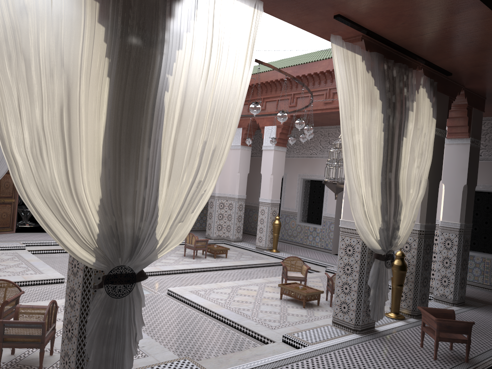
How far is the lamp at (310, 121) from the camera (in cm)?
391.0
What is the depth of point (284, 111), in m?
3.004
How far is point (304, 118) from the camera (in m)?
4.185
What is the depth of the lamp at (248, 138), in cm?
507.0
